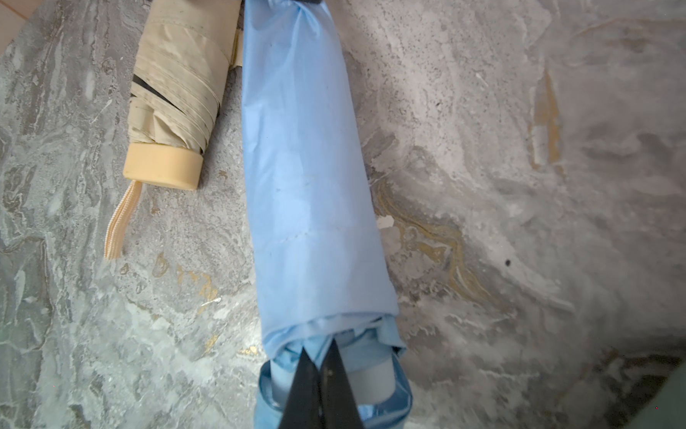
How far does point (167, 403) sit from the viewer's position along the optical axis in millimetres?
154

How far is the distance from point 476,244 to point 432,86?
0.088 metres

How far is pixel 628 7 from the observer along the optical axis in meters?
0.142

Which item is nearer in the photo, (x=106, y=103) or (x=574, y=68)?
(x=574, y=68)

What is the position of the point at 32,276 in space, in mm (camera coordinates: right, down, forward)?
(-266, 50, 200)

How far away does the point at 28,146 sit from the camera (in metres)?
0.236

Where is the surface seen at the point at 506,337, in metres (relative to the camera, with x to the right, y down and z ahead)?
(0.074, 0.052, 0.126)

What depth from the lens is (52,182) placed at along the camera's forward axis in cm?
21.7

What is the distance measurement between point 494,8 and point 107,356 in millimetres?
327

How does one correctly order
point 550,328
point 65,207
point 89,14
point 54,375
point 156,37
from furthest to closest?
point 89,14 → point 65,207 → point 54,375 → point 156,37 → point 550,328

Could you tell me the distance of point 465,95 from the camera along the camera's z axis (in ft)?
0.495

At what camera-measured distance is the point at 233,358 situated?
0.494 feet

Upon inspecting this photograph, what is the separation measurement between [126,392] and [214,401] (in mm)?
69

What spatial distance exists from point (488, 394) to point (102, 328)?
24.4cm

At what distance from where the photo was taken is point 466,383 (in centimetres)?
12.6

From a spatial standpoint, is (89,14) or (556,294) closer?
(556,294)

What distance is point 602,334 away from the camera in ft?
0.393

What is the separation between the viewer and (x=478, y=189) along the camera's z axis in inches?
5.51

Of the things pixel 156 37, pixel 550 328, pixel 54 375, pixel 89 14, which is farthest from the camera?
pixel 89 14

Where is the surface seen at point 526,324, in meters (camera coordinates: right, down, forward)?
(0.083, 0.046, 0.126)

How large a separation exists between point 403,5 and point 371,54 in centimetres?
3.7

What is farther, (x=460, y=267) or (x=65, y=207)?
(x=65, y=207)

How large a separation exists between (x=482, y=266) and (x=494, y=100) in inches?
3.33
